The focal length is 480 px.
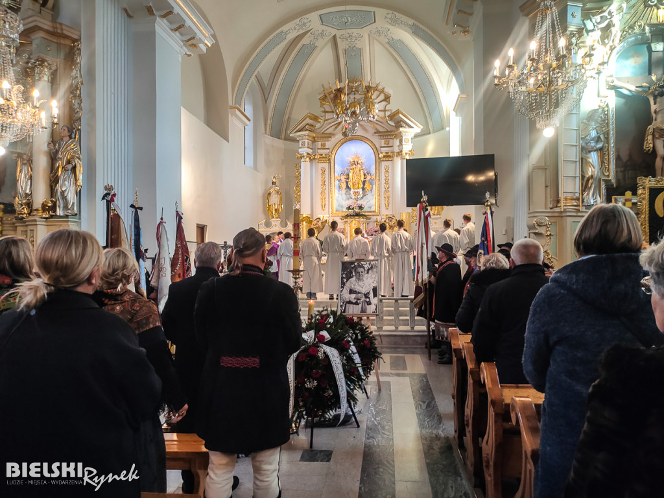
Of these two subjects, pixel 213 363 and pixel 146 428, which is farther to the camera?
pixel 213 363

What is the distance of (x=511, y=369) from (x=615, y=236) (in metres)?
1.61

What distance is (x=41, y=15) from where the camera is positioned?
7.02 metres

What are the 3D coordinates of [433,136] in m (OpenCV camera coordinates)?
(3.85, -4.27, 18.06)

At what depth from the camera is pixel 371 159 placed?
1809cm

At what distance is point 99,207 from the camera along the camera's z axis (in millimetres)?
7062

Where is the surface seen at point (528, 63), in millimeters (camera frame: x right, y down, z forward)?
(2723, -2579, 6609)

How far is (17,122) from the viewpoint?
623 centimetres

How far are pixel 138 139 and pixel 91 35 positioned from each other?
1.63 meters

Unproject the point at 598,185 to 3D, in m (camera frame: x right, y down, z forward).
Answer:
(4.28, -1.03, 7.64)

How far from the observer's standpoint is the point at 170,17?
26.3 feet

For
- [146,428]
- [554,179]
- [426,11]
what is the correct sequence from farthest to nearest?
[426,11], [554,179], [146,428]

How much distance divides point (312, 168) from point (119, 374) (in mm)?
16688

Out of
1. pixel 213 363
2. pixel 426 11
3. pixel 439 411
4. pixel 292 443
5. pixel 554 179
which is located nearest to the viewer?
pixel 213 363

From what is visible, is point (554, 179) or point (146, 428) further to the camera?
point (554, 179)

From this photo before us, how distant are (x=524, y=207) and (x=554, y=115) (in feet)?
6.59

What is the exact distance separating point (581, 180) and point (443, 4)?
697 cm

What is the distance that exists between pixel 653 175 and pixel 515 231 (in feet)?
7.50

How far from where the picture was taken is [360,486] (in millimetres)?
3408

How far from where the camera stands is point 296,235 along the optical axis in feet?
12.9

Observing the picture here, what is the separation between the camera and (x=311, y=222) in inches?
684

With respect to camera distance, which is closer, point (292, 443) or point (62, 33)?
point (292, 443)

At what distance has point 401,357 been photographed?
7645 millimetres
